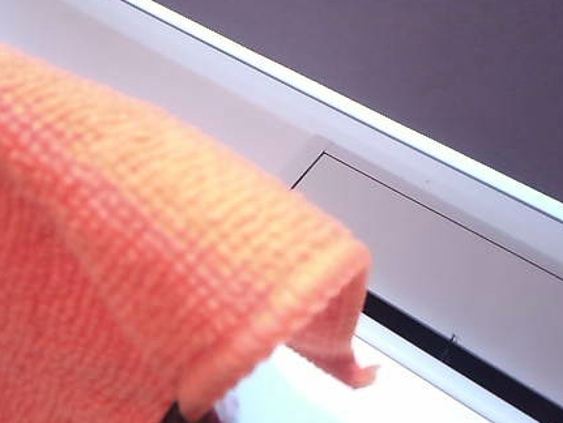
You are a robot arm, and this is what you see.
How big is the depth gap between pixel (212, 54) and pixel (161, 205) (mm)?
Roughly 359 mm
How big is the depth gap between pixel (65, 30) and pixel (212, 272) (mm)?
Roughly 354 mm
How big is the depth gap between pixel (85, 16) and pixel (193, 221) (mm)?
Roughly 366 mm
